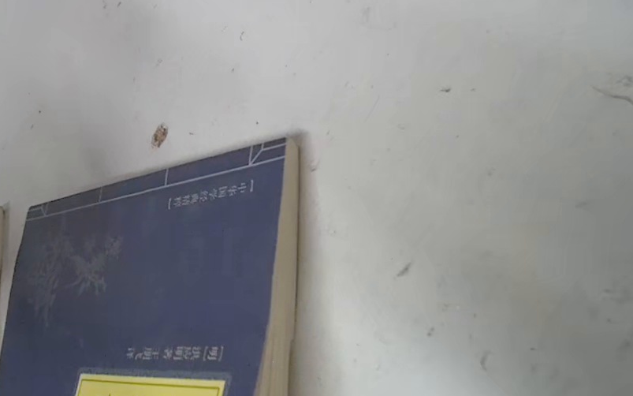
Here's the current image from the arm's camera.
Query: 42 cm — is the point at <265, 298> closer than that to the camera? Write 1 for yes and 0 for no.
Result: 1
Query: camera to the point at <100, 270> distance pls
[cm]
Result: Roughly 24.0 cm.
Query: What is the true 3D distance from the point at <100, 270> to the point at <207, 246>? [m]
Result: Roughly 0.066 m in a straight line.
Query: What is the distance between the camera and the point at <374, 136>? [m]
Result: I'd estimate 0.199 m.
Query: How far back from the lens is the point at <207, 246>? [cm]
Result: Approximately 21.3 cm.
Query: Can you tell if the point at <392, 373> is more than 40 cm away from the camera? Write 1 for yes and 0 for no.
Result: 0
